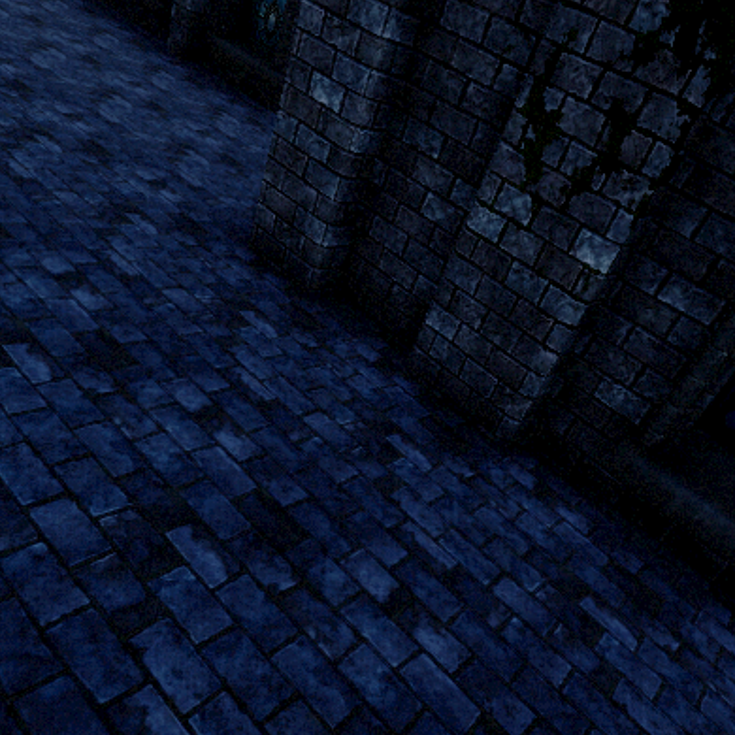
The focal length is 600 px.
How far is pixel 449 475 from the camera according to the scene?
3.65 metres

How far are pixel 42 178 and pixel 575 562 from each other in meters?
4.99

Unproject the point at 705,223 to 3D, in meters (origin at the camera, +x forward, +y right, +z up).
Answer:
(3.27, 1.90, 0.80)

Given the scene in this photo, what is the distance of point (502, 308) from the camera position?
154 inches

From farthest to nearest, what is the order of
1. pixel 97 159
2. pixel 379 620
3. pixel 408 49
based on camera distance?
pixel 97 159 > pixel 408 49 > pixel 379 620

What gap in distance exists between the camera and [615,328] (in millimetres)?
3707

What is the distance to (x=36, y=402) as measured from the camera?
10.3ft

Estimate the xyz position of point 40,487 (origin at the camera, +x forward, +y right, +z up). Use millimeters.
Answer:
(2724, -1385, -528)

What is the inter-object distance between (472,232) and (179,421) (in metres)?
2.14

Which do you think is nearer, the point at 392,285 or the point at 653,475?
the point at 653,475

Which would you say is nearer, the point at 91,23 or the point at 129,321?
the point at 129,321

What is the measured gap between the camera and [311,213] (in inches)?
193

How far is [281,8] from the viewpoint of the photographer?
31.9ft

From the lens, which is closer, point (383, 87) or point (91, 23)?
point (383, 87)

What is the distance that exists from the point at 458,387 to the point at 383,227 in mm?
1440

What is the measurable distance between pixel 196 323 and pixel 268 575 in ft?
6.80

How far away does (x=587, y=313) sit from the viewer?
3.66 metres

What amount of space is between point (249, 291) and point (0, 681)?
3.23m

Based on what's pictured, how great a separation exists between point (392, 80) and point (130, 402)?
2.83 meters

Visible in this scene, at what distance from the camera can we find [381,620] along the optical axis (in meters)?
2.62

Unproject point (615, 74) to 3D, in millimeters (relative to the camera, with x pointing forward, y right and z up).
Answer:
(3207, 1326, 1538)

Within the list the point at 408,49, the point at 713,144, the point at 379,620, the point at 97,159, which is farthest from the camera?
the point at 97,159

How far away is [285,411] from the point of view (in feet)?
12.1
